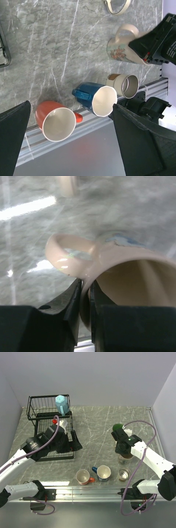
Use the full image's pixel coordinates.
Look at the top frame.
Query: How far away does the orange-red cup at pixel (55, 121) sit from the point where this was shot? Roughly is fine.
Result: 0.38 meters
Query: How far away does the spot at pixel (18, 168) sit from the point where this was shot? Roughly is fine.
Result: 0.38 meters
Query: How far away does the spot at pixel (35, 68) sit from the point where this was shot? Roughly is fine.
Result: 0.36 meters
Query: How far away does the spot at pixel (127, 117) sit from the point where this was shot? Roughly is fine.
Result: 0.11 meters
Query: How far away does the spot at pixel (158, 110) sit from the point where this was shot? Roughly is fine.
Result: 0.47 meters
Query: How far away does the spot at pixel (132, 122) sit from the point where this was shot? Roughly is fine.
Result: 0.10 meters
